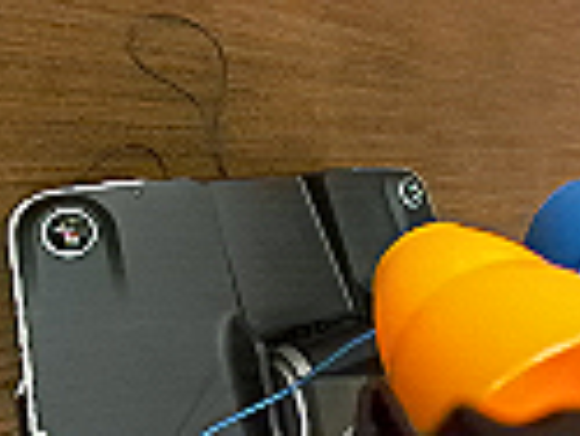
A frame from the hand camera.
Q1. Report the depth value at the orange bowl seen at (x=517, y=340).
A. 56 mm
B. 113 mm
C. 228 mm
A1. B. 113 mm

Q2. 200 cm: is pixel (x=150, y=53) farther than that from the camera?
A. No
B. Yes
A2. A. No

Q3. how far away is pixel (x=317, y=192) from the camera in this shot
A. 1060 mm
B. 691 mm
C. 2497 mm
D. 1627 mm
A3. B. 691 mm

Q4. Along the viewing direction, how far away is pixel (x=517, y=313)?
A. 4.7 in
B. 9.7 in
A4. A. 4.7 in

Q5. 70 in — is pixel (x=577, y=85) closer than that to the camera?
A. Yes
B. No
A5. A. Yes

